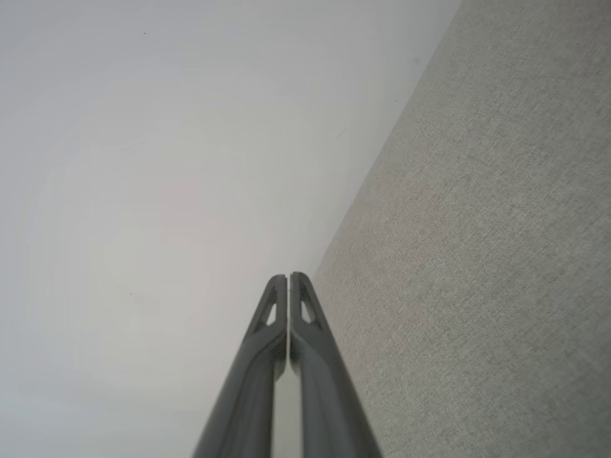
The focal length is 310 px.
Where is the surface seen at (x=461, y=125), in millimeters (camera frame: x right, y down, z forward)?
(126, -84, 264)

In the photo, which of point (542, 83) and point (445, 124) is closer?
point (542, 83)

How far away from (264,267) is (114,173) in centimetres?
35.0

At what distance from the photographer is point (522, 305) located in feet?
0.569

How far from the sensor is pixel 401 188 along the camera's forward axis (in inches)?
12.58

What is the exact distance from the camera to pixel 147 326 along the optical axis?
28.45 inches

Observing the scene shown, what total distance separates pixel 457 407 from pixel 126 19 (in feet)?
1.956

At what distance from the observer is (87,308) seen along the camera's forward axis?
662 millimetres

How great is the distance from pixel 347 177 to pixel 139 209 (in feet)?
1.332

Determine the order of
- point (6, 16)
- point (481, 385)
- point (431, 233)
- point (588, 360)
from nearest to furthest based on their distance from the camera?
point (588, 360), point (481, 385), point (431, 233), point (6, 16)

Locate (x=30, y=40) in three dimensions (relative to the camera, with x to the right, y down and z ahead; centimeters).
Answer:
(-39.8, -27.4, 41.4)

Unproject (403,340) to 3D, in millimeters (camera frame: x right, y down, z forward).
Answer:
(74, 84, 247)

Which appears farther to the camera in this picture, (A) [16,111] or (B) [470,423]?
(A) [16,111]

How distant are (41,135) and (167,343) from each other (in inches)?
20.88

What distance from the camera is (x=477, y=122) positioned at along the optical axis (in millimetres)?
249

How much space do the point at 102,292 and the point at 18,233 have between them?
0.194m

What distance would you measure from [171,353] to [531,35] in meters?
0.872

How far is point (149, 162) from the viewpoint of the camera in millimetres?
542

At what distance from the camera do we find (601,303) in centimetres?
14.2

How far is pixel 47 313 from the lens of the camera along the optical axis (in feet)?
2.104

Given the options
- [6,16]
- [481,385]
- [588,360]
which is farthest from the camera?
[6,16]

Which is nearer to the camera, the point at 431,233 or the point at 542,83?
the point at 542,83

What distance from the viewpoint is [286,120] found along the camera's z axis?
1.817ft
